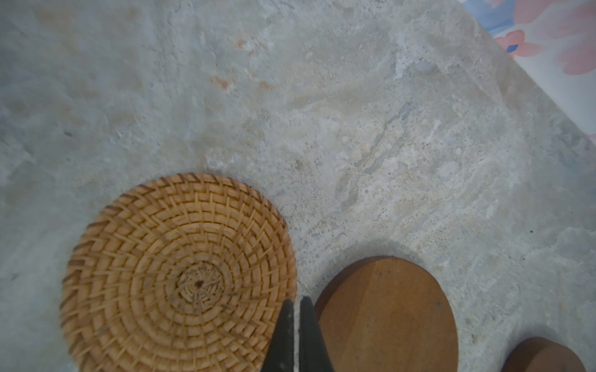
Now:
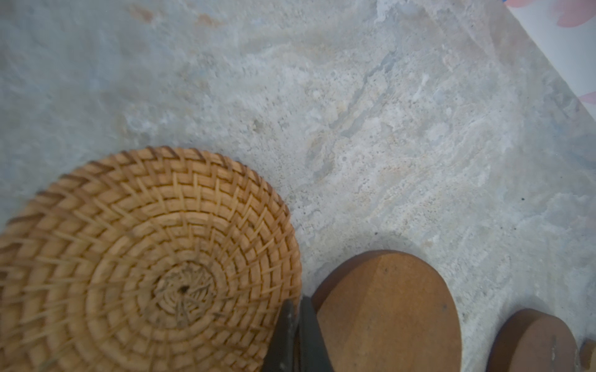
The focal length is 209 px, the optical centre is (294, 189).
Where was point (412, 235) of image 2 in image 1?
[424, 259]
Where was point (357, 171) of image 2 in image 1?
[376, 202]
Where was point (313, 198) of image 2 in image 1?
[340, 223]
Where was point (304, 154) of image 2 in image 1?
[333, 187]
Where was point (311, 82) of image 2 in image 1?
[341, 129]
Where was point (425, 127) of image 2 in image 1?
[437, 165]
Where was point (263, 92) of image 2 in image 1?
[303, 138]
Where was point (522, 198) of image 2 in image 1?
[531, 230]
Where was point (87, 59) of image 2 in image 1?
[183, 117]
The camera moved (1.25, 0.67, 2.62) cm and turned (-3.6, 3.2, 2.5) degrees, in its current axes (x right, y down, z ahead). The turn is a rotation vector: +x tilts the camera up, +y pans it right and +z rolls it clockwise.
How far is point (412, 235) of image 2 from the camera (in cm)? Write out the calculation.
In image 1: (424, 259)
Lens distortion: small
With the camera's turn undone = (424, 259) rotated by (3.6, -3.2, -2.5) degrees = (409, 238)
Disparity in x = 409 - 412 = -3 px, too small to triangulate
Estimated depth: about 12.9 cm
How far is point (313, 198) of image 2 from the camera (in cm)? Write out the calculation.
In image 1: (340, 223)
Lens distortion: small
With the camera's turn undone = (340, 223) rotated by (3.6, -3.2, -2.5) degrees = (329, 208)
Disparity in x = 329 - 313 = 16 px
Pixels from centre = 329 - 294 = 35 px
Depth = (focal length * move right - pixels from centre * move ahead) / disparity = (209 * 1.25 - 35 * 2.62) / 16 = (261.25 - 91.7) / 16 = 169.55 / 16 = 10.6 cm
